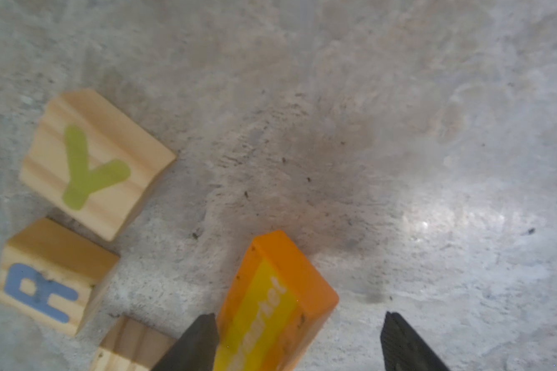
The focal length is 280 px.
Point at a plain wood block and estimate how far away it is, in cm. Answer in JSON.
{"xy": [94, 164], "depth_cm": 7.6}
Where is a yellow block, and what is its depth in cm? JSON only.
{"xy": [281, 301], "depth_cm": 8.2}
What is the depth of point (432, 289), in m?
0.100
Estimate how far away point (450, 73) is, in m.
0.073
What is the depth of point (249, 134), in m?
0.084
